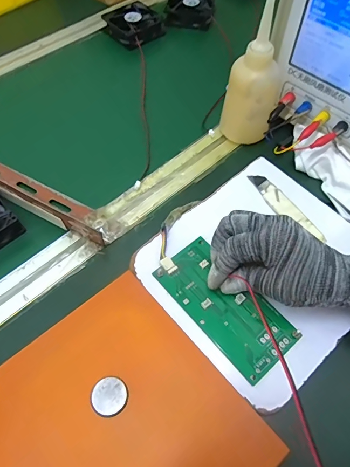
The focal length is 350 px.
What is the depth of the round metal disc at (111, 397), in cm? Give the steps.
Edge pixels: (109, 376), (109, 417)
Actual span ≈ 3.3 cm
Span in pixels = 417 - 376 = 41 px
Depth = focal length × actual span / span in pixels = 350 × 3.3 / 41 = 28.2 cm
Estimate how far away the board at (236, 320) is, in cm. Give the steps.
Edge pixels: (171, 257), (277, 363)
Actual span ≈ 13.9 cm
Span in pixels = √((277 - 171)² + (363 - 257)²) = 150 px
Depth = focal length × actual span / span in pixels = 350 × 13.9 / 150 = 32.4 cm
